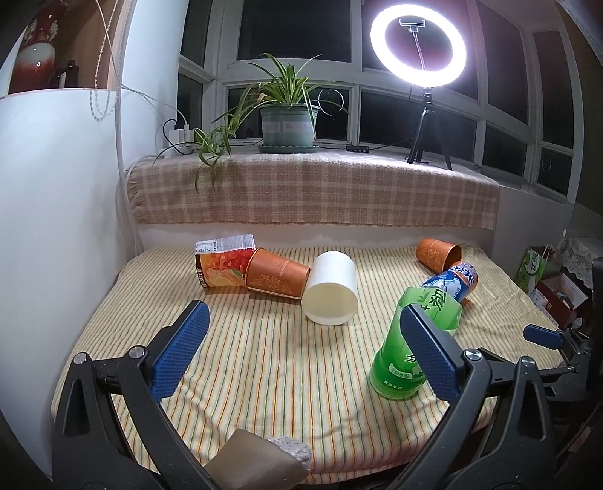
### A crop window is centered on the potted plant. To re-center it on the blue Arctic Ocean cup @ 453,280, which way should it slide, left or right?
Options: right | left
right

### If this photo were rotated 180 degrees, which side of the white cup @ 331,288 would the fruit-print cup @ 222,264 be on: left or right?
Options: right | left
right

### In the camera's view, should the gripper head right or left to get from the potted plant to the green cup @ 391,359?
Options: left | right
right

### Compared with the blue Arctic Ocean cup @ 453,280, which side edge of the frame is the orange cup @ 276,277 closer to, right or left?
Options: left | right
left

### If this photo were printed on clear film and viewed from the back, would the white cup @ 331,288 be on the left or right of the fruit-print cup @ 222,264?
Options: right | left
left

